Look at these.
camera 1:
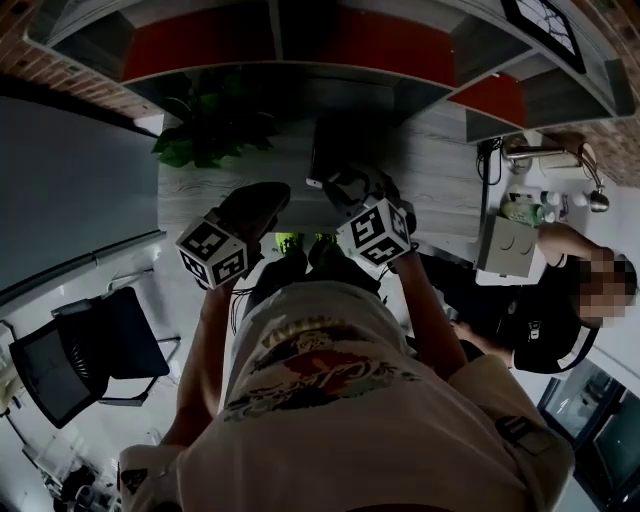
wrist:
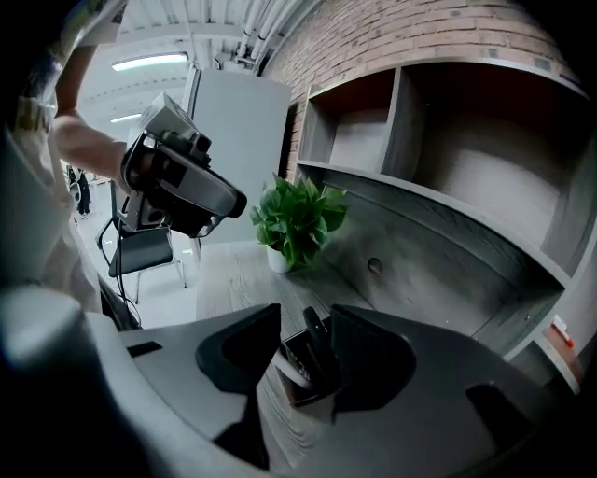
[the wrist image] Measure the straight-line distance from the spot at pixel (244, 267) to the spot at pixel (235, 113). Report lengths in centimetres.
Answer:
Close to 75.1cm.
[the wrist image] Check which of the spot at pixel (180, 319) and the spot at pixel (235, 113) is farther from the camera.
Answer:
Probably the spot at pixel (180, 319).
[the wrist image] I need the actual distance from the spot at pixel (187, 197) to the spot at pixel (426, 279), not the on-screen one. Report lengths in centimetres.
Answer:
Looks like 42.2cm.
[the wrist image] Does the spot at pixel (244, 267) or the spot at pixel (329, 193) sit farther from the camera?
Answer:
The spot at pixel (244, 267) is more distant.
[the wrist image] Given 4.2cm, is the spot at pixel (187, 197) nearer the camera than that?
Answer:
no
